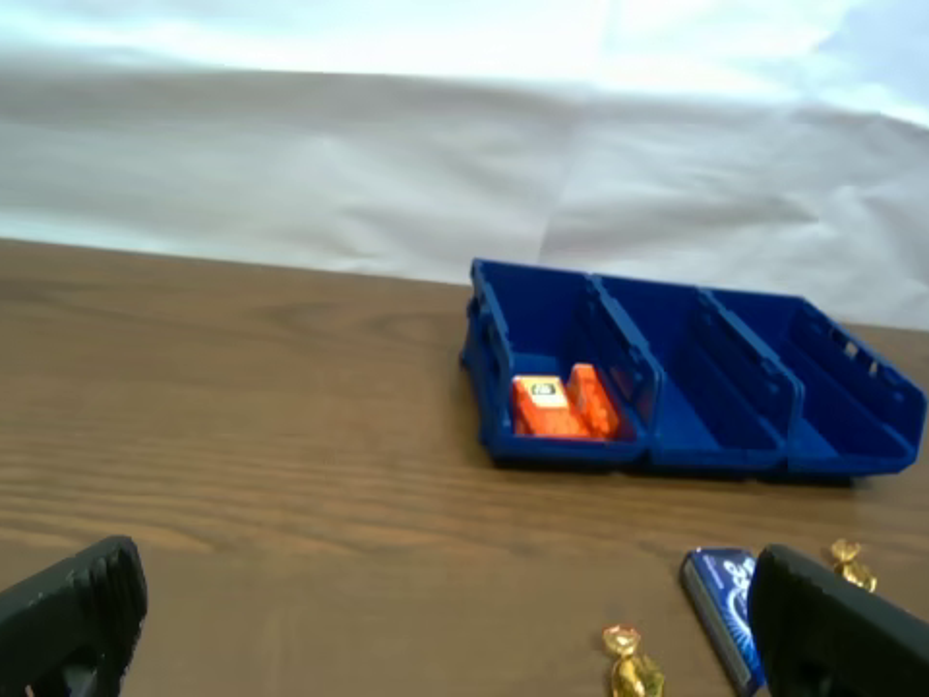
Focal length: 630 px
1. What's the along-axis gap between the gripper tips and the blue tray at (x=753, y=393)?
The gripper's remaining advance to be level with the blue tray is 0.324 meters.
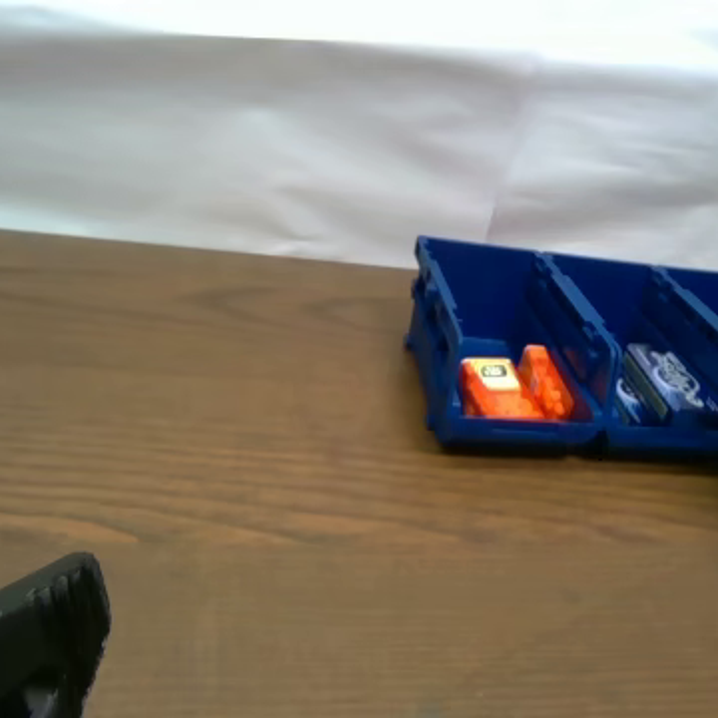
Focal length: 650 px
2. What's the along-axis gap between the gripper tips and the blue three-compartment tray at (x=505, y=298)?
The gripper's remaining advance to be level with the blue three-compartment tray is 0.415 meters.
